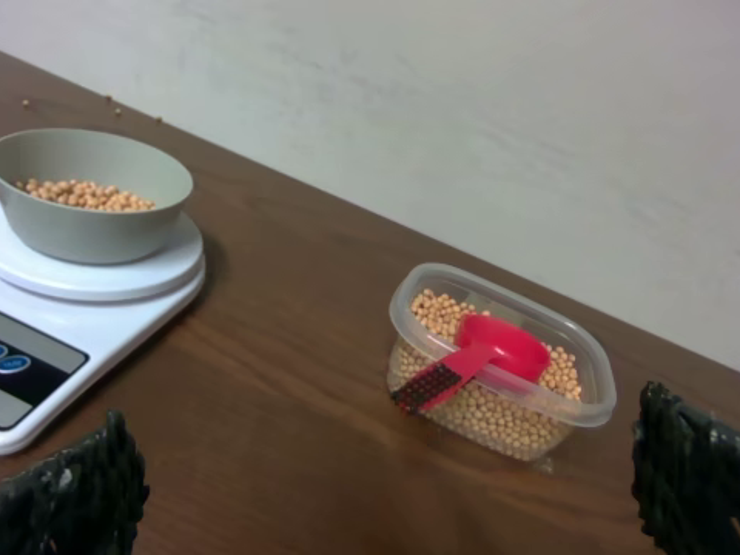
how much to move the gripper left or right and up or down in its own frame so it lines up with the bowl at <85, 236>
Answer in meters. To line the gripper up with the bowl at <85, 236> in its own frame, it should move 0.168 meters to the left and 0.029 meters down.
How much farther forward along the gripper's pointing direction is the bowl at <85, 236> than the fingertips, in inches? Estimated 7.8 inches.
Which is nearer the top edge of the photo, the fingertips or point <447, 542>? The fingertips are nearer the top of the photo than point <447, 542>.
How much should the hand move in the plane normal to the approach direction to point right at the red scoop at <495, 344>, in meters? Shift 0.079 meters to the right and 0.106 meters down.
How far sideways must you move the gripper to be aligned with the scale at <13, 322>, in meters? Just about 0.202 meters to the left.
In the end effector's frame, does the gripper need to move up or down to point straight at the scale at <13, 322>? For pointing at the scale at <13, 322>, the required vertical shift in the tool frame is down.
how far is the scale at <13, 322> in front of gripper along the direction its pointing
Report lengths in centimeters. About 16.8 centimeters, forward only.
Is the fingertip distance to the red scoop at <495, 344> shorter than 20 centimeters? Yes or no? No
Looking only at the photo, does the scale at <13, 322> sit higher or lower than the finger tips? The scale at <13, 322> is higher in the photo.
